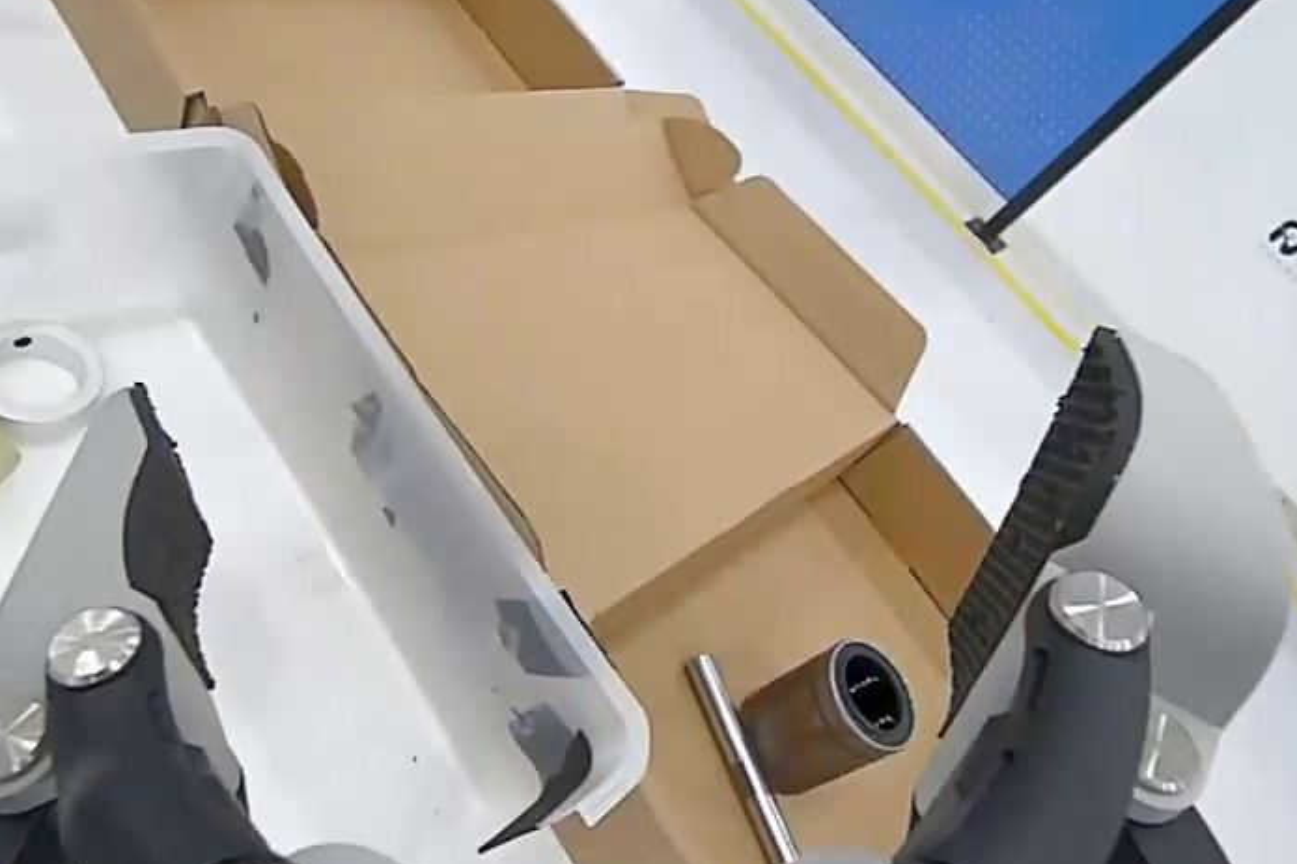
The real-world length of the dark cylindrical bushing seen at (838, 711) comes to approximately 7.5 cm.
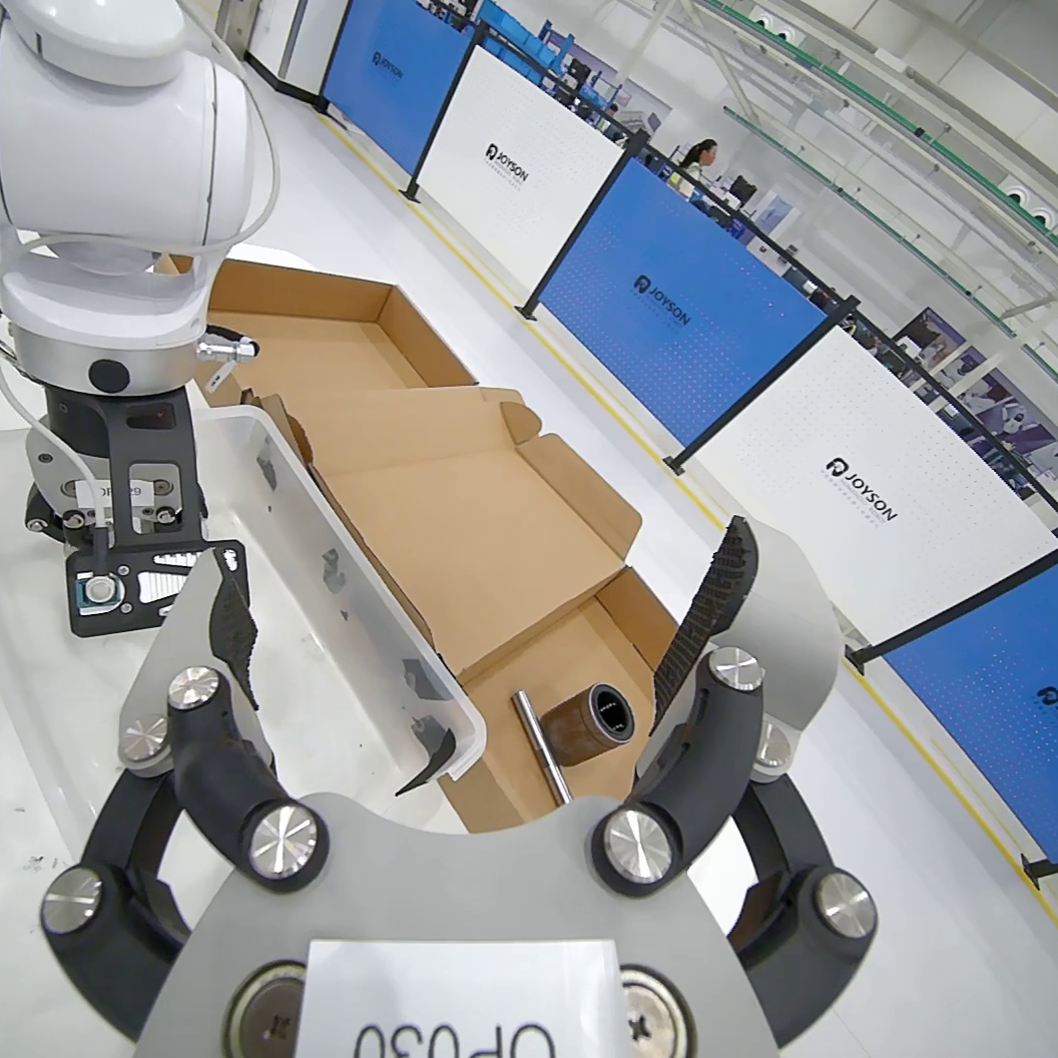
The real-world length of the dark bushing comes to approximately 7.6 cm.
